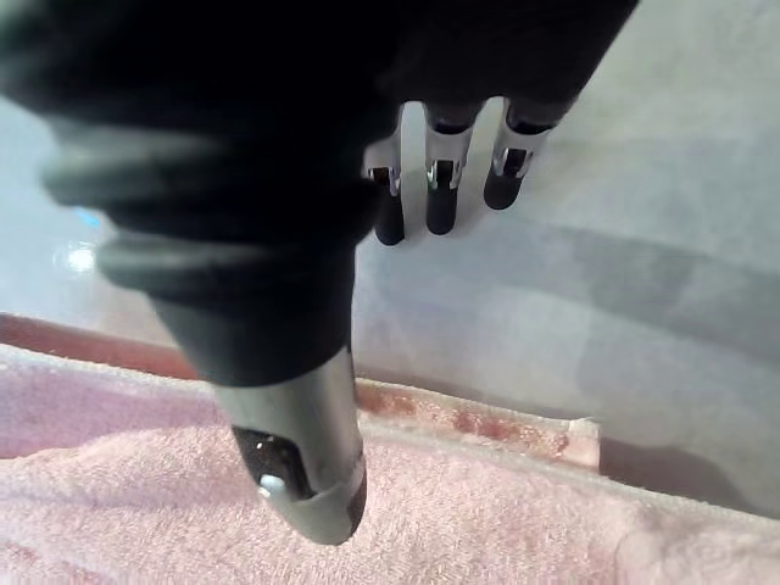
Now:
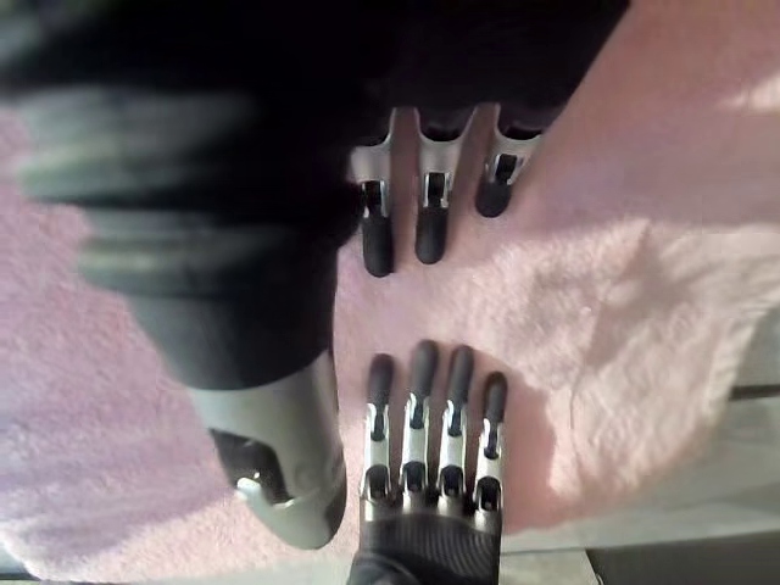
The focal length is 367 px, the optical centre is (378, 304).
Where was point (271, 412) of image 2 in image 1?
moved
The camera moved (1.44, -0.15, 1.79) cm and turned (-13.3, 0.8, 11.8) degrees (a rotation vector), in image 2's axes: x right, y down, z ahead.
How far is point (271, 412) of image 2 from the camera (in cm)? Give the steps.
In image 1: it moved, so can't triangulate
Depth ≈ 6.3 cm
